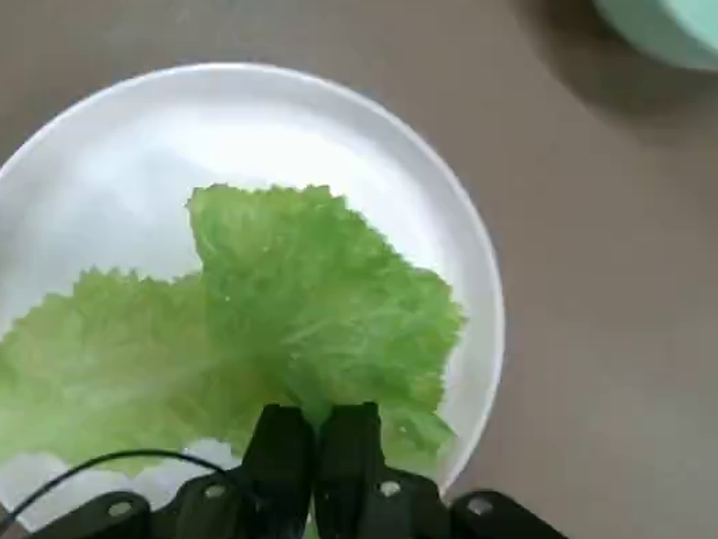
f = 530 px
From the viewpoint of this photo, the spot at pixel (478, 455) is 218 mm away.
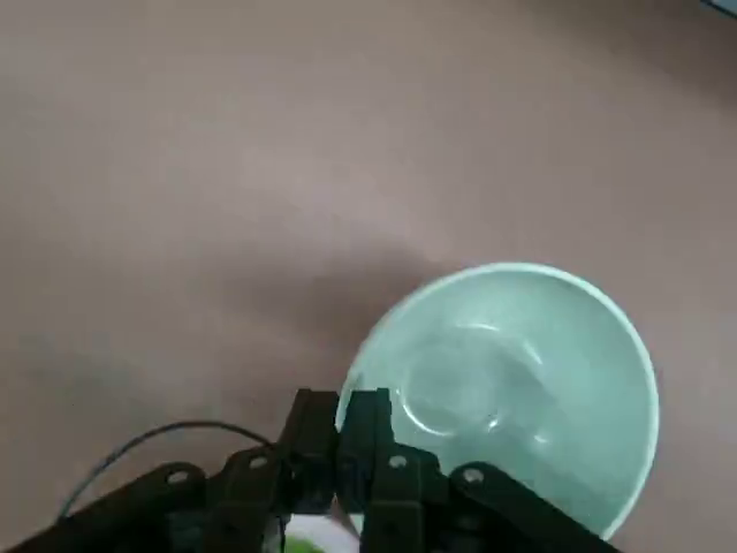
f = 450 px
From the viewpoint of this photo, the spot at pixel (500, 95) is 238 mm away.
